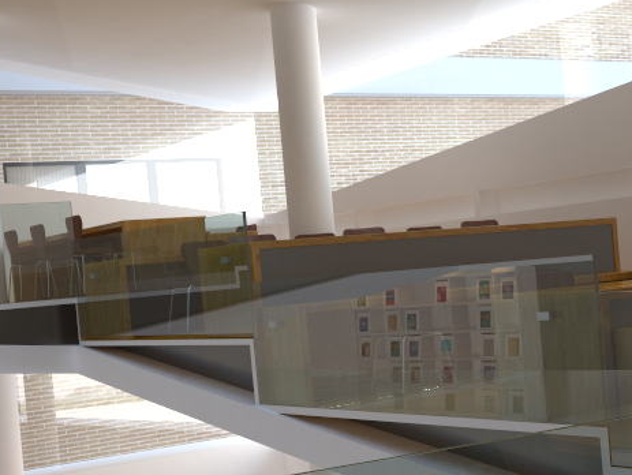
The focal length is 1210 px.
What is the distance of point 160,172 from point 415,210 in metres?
3.71

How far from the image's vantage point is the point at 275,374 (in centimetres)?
742

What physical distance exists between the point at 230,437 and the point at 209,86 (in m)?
4.44

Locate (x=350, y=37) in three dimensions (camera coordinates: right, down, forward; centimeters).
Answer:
(35, -203, 1242)

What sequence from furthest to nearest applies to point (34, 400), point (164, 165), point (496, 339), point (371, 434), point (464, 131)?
1. point (164, 165)
2. point (34, 400)
3. point (464, 131)
4. point (371, 434)
5. point (496, 339)

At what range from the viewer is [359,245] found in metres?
8.06

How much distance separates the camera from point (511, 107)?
1159 centimetres

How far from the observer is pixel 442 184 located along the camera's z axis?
40.6ft

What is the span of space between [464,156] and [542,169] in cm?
115

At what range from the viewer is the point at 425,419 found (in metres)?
6.29

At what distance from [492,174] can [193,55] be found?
148 inches

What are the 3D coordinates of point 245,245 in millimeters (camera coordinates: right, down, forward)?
(-443, 49, 7620)

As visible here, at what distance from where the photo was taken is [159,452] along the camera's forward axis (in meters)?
15.0

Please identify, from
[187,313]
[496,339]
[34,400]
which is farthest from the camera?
[34,400]

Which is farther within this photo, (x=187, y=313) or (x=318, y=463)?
(x=187, y=313)

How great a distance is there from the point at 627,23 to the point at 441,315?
5074 millimetres

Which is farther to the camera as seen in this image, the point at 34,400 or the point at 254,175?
the point at 254,175

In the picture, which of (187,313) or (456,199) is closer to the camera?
(187,313)

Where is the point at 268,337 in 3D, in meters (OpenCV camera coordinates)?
(-0.29, 0.62, 7.46)

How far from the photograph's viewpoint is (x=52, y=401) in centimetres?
1435

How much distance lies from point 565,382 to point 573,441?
5.37 feet

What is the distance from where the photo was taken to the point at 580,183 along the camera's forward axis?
1097cm

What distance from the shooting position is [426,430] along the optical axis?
665 cm
